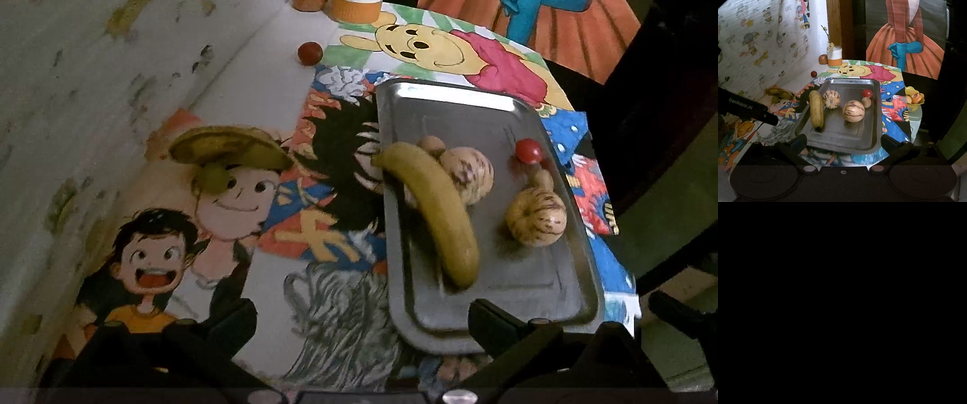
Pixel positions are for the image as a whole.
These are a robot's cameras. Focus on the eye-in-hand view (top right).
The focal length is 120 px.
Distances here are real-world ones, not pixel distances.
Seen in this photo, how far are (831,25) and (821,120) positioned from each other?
0.582 meters

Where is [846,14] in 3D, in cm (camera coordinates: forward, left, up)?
(56.9, -1.8, 59.0)

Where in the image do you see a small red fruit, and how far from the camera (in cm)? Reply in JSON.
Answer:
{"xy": [867, 93], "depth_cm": 34.3}

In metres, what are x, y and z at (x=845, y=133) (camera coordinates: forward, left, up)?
(0.260, -0.003, -0.060)

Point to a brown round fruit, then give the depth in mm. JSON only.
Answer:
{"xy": [823, 59], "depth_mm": 632}

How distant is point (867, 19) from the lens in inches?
24.84

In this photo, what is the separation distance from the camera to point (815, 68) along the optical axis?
0.612 metres

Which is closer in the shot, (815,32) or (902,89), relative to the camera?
(902,89)

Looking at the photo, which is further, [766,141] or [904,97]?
[904,97]

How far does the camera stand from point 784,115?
1.029ft

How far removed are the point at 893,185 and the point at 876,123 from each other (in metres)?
0.232

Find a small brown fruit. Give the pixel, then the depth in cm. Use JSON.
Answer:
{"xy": [866, 102], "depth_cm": 31.1}

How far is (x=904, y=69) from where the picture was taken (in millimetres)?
755

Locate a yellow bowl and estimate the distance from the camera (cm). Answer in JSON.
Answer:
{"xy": [915, 97], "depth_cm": 62.8}

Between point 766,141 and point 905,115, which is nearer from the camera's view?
point 766,141

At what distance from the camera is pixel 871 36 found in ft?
2.316

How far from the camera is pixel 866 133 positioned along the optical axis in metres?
0.254

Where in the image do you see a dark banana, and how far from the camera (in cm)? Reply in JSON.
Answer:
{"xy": [779, 92], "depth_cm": 36.6}

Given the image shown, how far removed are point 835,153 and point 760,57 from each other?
15.53 inches

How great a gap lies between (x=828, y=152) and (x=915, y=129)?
71.8 centimetres

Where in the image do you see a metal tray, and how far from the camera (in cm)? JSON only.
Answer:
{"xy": [848, 144], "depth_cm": 23.6}

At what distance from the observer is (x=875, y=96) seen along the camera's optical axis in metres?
0.349

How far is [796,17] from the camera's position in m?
0.382
